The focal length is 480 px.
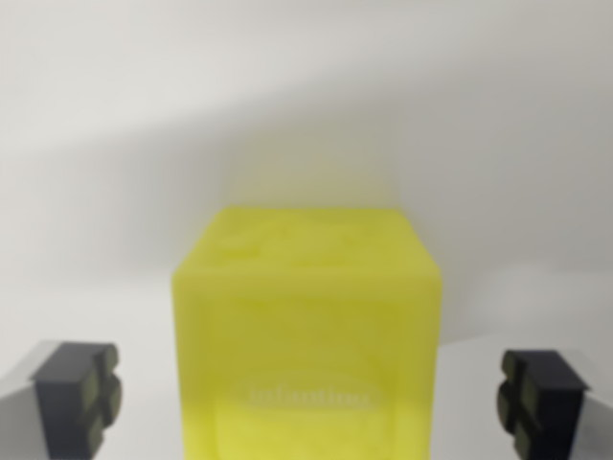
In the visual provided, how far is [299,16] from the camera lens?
0.132 m

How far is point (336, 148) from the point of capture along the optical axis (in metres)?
0.142

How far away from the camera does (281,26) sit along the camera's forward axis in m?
0.132

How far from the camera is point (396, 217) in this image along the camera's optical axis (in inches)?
5.49

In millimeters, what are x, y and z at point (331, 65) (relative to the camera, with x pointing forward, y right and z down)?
(135, 5, -46)

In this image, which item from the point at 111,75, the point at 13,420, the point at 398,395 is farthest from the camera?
the point at 111,75

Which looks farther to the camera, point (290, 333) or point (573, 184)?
point (573, 184)

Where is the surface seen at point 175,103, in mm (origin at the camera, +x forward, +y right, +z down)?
(138, -39, -36)

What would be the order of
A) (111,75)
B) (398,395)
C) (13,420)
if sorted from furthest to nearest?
(111,75) → (398,395) → (13,420)

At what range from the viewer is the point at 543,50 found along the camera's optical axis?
134mm

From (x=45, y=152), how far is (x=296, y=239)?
3.20 inches

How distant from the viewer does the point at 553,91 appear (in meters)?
0.137

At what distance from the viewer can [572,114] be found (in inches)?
5.46

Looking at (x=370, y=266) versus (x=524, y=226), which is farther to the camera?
(x=524, y=226)

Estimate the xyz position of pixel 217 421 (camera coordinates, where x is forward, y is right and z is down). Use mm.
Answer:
(106, -21, 41)

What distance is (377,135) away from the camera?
14.1cm

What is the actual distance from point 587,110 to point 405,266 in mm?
79

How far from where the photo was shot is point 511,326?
158mm

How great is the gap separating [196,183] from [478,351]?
10.5cm

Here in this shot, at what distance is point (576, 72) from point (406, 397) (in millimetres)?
100

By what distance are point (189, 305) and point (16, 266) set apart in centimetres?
8.7

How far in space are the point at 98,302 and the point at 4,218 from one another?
37 mm

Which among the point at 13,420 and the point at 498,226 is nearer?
the point at 13,420
